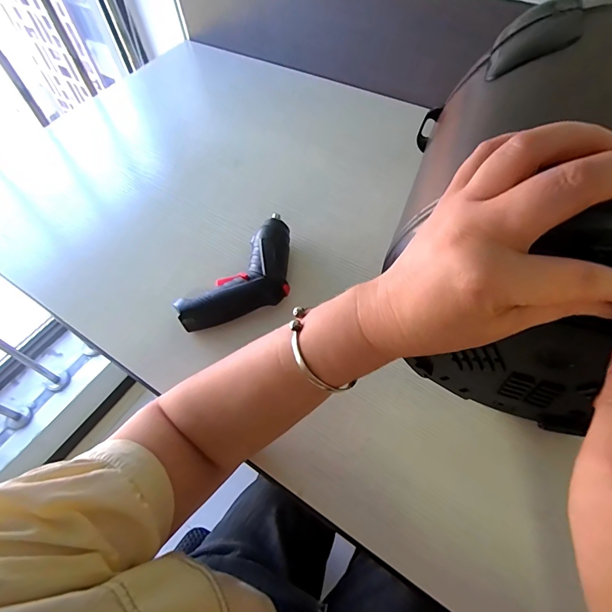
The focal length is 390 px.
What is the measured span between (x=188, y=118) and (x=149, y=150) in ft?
0.407

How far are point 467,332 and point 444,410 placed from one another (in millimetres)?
207

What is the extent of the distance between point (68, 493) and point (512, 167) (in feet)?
0.918

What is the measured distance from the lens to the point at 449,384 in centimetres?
34.6

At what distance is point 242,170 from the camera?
111.8 cm

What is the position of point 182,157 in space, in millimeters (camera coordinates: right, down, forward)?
(-318, -383, 1001)

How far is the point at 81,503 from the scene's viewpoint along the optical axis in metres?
0.222

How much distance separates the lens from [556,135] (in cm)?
15.3

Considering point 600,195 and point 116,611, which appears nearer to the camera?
point 600,195

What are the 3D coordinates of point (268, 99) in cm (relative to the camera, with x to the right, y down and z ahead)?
(-9.9, -54.5, 102.8)

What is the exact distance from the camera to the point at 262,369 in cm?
26.4

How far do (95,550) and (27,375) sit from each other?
1.115 meters

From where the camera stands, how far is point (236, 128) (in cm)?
102.8

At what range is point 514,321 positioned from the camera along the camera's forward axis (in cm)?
18.5

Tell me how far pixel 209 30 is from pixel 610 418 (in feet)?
3.218

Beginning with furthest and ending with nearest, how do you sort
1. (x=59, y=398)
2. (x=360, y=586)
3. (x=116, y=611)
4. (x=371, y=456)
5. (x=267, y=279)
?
(x=59, y=398), (x=360, y=586), (x=267, y=279), (x=371, y=456), (x=116, y=611)

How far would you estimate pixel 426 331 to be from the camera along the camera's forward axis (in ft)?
0.634

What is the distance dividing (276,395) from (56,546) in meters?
0.145

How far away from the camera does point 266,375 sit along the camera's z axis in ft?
0.861

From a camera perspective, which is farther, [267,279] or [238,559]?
[238,559]

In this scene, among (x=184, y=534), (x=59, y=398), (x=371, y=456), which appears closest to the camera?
(x=371, y=456)

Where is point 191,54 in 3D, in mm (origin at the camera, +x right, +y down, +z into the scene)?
(-258, -568, 878)

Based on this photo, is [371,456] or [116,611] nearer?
[116,611]
